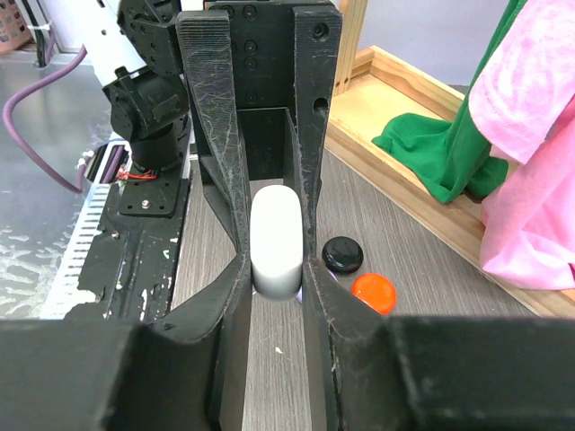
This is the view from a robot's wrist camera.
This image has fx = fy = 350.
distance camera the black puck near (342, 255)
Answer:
Approximately 41 centimetres
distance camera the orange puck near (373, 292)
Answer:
Approximately 38 centimetres
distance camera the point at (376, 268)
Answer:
Approximately 43 centimetres
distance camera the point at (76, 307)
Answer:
Approximately 37 centimetres
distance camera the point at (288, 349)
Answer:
Approximately 36 centimetres
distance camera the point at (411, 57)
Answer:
Approximately 71 centimetres
